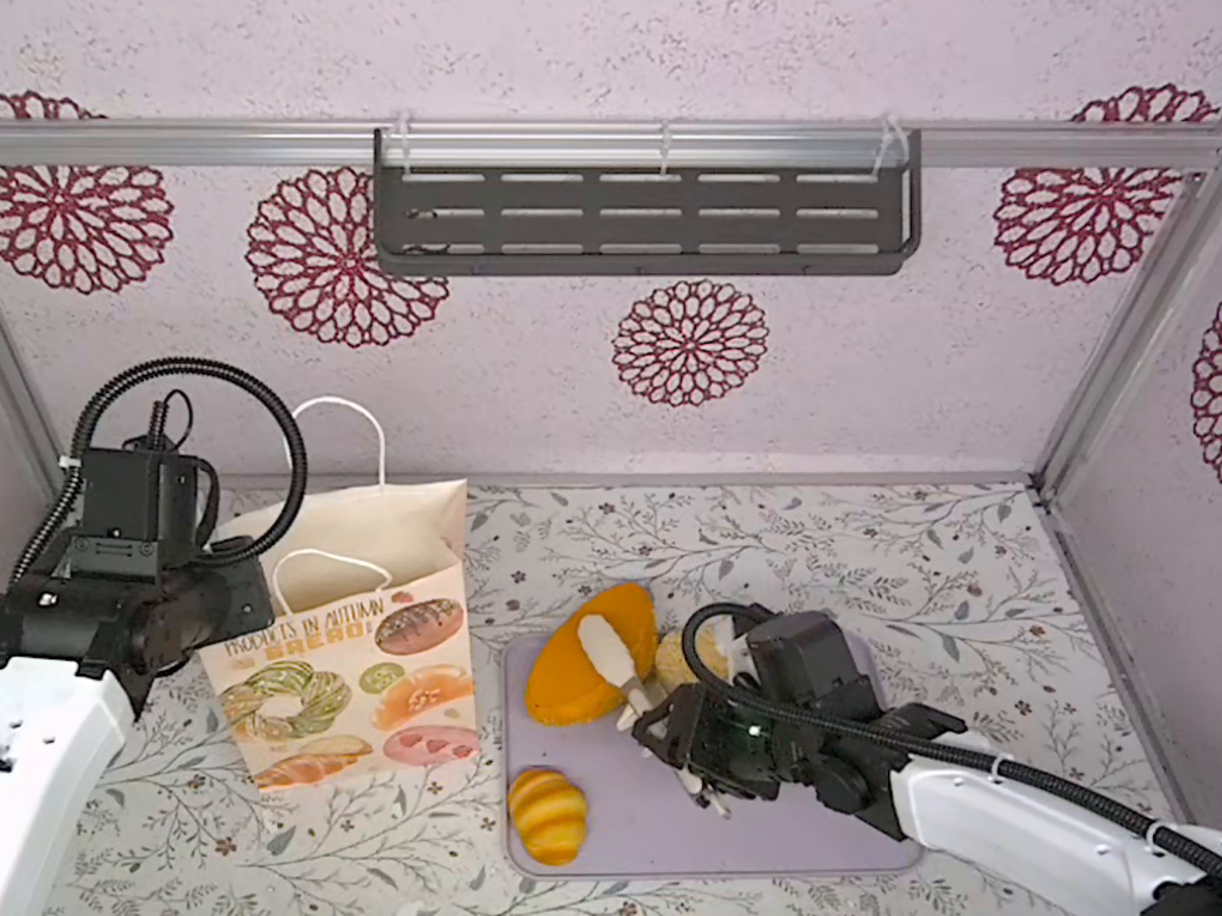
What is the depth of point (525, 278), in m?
1.09
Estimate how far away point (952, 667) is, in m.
1.08
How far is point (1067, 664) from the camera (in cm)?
108.0
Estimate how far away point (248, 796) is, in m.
0.98
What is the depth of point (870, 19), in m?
0.89
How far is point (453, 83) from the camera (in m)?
0.92
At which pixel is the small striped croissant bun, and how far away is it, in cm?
(548, 808), 92.9 cm
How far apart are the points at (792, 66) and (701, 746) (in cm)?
59.5
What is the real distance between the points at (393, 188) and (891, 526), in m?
0.66
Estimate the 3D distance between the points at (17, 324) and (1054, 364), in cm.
112.8
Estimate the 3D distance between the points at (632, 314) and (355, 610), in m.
0.51
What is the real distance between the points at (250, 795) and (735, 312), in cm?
70.1
